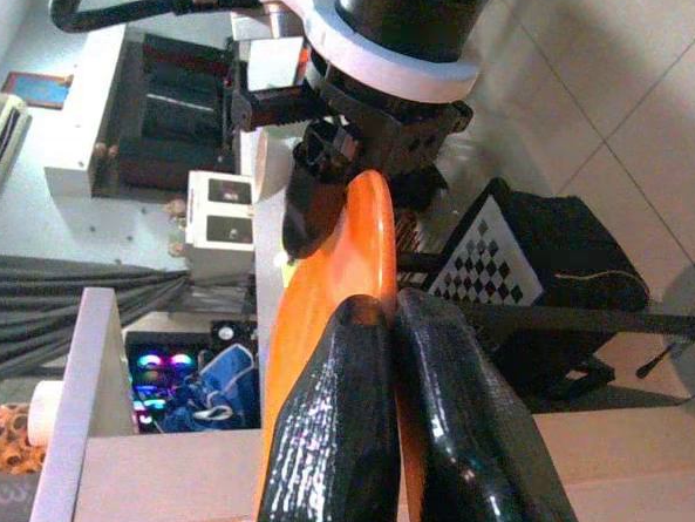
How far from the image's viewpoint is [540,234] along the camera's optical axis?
3.321 ft

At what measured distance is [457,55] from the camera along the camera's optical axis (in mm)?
161

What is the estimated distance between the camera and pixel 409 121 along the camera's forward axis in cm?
16.4

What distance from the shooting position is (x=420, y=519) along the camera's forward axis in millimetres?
65

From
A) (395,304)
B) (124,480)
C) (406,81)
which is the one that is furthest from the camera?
(124,480)

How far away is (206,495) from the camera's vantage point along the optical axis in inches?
20.95

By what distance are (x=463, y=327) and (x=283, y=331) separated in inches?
7.24

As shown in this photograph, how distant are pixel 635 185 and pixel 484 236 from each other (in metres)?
0.328

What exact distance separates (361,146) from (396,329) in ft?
0.326

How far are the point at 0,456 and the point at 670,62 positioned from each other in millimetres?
1342

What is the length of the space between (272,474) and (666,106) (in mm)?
1162

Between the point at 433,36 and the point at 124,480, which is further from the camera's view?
the point at 124,480

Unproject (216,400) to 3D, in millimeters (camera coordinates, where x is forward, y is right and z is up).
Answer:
(1194, -331, -351)

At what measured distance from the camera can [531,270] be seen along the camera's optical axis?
3.148 feet

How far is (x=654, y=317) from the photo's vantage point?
0.781m

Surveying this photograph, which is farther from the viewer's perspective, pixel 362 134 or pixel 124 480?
pixel 124 480

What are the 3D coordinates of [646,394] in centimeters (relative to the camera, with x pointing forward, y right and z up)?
(96.2, 60.9, -27.2)

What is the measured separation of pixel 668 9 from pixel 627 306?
1.982 ft

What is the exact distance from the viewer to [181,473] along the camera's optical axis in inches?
21.16

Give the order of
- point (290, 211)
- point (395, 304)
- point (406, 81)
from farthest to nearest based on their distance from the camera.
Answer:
point (290, 211) → point (406, 81) → point (395, 304)

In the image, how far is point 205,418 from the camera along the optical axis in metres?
1.168

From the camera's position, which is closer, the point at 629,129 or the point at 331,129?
the point at 331,129

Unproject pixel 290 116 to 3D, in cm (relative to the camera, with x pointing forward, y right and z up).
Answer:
(19.7, -2.4, 5.9)
